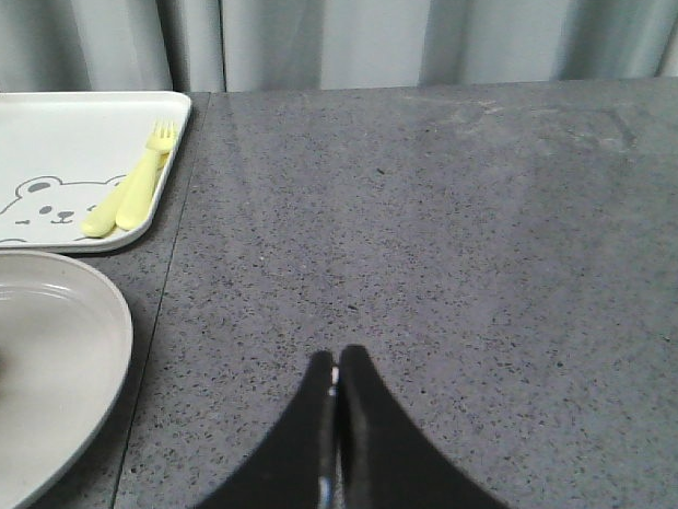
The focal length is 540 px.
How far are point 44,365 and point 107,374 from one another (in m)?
0.048

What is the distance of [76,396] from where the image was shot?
296 mm

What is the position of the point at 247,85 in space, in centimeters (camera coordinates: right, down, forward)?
(-10.7, -19.7, 62.8)

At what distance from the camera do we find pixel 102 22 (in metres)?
0.571

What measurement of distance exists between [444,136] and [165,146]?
271 millimetres

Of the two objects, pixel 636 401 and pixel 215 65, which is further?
pixel 215 65

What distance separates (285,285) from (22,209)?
230 millimetres

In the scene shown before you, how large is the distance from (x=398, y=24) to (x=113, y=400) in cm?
50.9

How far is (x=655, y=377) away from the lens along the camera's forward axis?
0.313m

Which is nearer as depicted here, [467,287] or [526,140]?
[467,287]

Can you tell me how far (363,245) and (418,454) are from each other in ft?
1.088

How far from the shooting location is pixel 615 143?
53.3 centimetres

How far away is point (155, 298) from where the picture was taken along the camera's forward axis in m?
0.359

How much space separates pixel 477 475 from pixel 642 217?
281 mm

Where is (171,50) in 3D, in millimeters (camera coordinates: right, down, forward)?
(-191, -232, 611)

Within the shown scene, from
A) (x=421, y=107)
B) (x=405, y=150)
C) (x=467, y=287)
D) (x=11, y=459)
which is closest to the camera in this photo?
(x=11, y=459)

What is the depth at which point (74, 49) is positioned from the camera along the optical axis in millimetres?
608

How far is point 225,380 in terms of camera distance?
0.307 metres

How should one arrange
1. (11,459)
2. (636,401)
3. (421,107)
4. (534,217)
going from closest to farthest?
1. (11,459)
2. (636,401)
3. (534,217)
4. (421,107)

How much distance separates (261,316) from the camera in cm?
34.6

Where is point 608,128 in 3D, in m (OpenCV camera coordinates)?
(0.278, -0.130, 0.558)

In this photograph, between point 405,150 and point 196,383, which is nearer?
point 196,383

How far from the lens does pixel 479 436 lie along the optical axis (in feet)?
0.924
